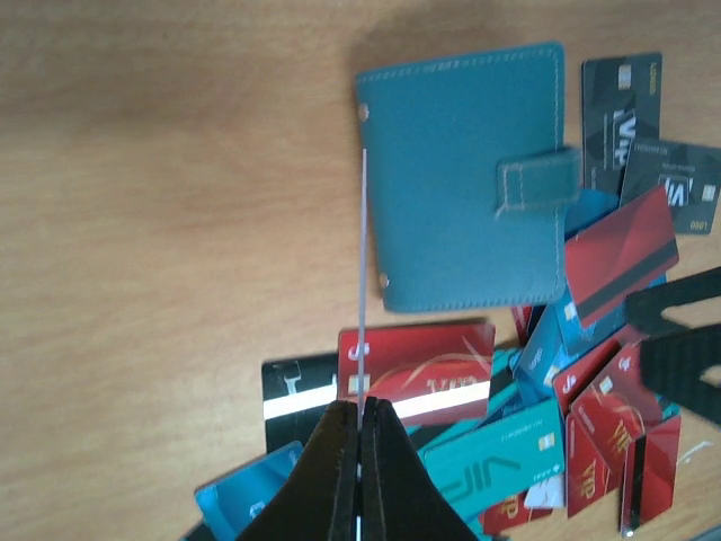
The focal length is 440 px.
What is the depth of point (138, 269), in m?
0.178
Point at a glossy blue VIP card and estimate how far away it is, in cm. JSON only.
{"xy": [491, 462], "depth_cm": 25.1}
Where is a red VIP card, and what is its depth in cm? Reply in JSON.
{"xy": [614, 258], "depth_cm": 25.0}
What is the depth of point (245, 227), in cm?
18.8
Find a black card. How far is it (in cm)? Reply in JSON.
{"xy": [620, 87], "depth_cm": 23.4}
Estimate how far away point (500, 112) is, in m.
0.171
